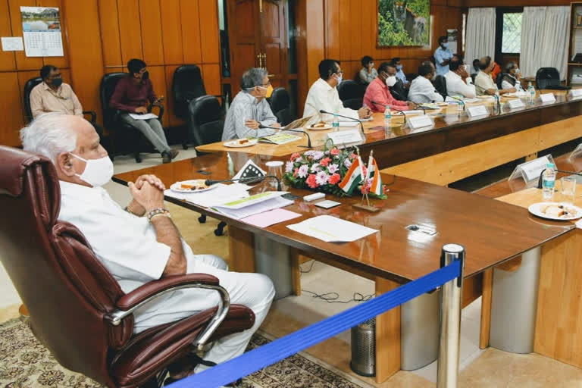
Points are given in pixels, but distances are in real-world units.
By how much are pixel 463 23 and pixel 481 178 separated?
811 centimetres

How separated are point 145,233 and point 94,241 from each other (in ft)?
1.03

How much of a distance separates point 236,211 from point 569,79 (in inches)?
446

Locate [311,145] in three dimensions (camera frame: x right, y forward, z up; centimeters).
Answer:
(14, 378, 33)

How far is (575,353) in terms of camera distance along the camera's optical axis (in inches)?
92.2

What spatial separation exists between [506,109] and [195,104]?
10.5 ft

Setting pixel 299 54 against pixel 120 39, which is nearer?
pixel 120 39

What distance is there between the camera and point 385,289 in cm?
217

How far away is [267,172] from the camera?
9.75 feet

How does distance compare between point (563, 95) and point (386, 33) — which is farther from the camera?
point (386, 33)

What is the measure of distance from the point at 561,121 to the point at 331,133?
377 centimetres

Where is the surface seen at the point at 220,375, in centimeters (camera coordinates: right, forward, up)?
(-14, 114, -37)

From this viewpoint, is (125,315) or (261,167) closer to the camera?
(125,315)

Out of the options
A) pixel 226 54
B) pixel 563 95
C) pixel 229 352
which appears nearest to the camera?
pixel 229 352

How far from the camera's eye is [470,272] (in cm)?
163

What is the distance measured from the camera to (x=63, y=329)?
158 centimetres

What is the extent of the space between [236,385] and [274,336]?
482mm

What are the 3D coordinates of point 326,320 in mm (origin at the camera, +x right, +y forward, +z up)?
(85, 1321, -301)

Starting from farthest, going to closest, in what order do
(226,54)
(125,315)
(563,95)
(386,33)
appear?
(386,33)
(226,54)
(563,95)
(125,315)

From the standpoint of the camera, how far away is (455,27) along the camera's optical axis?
12.7 m

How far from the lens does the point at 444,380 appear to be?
1718 mm

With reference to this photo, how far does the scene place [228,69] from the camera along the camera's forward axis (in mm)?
8438

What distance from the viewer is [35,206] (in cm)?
138
